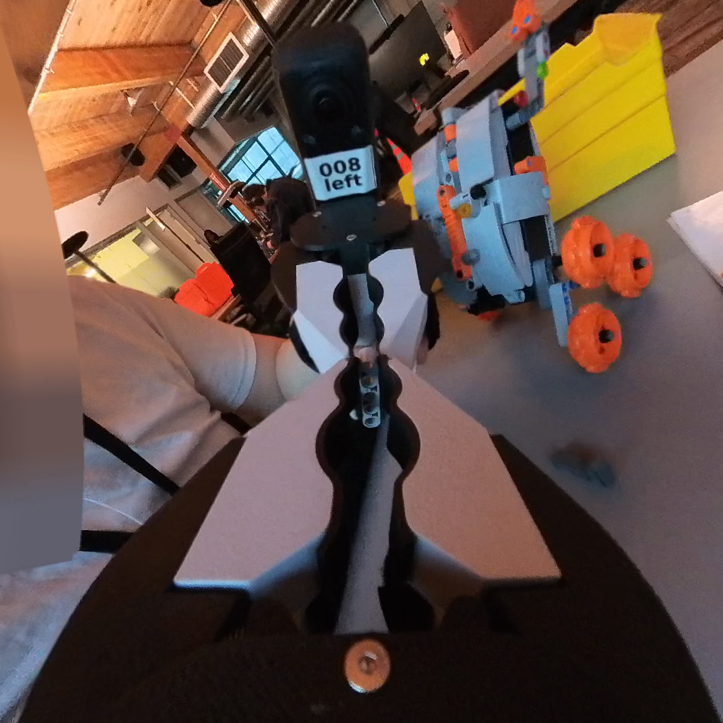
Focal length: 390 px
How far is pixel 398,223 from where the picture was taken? 22.9cm
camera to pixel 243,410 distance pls 47.9cm
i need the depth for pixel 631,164 35.7cm
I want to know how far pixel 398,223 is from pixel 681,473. 18.5cm
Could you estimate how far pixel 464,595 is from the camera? 6.0cm
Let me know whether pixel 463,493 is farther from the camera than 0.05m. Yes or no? yes
